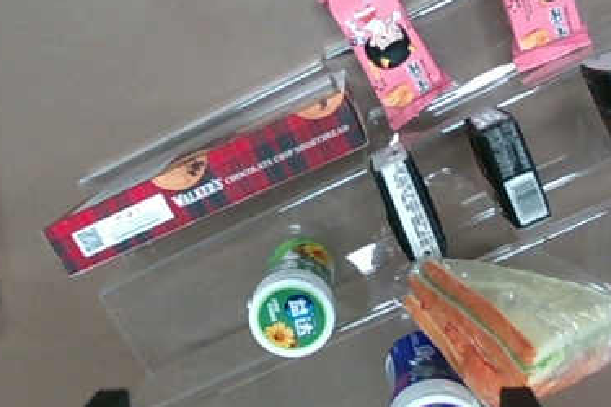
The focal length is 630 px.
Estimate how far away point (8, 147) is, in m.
0.543
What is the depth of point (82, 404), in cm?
60.0
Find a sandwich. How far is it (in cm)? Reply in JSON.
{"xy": [517, 323], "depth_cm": 32.4}
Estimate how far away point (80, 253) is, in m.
0.449
